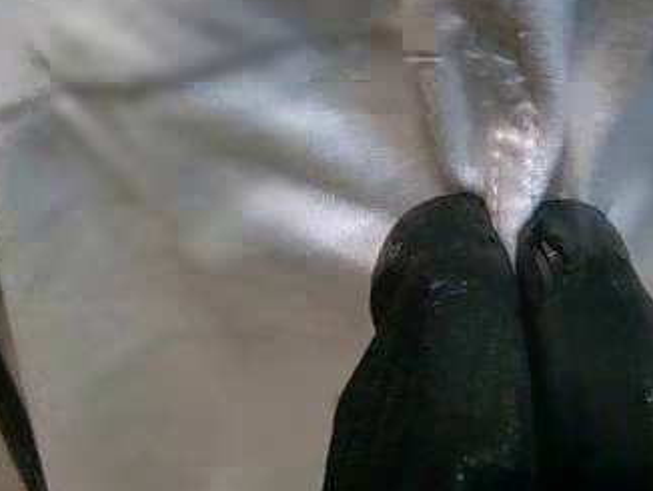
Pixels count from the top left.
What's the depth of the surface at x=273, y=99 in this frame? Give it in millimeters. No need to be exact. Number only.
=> 108
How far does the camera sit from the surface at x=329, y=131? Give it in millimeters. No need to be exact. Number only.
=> 106
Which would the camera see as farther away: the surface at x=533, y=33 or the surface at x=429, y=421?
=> surface at x=533, y=33
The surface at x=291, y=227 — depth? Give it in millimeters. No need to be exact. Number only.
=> 111
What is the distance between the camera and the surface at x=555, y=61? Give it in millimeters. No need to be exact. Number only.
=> 85
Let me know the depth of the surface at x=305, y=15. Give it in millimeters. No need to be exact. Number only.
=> 101
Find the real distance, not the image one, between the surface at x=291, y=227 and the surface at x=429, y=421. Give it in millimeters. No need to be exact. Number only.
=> 54
